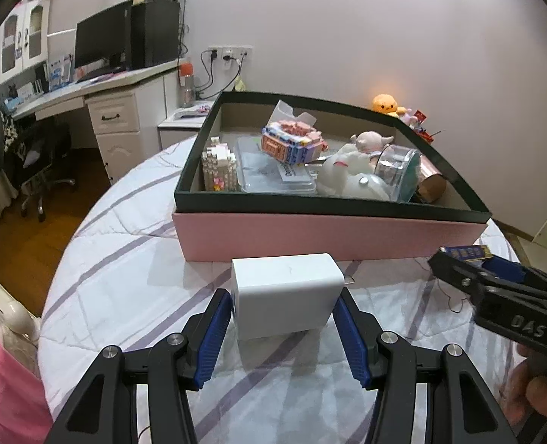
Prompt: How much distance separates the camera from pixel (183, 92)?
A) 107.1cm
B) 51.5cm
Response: A)

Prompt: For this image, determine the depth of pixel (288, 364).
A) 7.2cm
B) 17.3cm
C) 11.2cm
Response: C)

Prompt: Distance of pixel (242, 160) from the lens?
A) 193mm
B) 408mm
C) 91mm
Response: A)

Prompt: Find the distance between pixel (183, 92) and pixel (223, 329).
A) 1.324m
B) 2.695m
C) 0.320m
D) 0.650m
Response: A)

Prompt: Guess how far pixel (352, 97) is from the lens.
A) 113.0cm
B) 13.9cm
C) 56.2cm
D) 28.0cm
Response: A)

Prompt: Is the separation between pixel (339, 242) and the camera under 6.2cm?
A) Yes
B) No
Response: B)

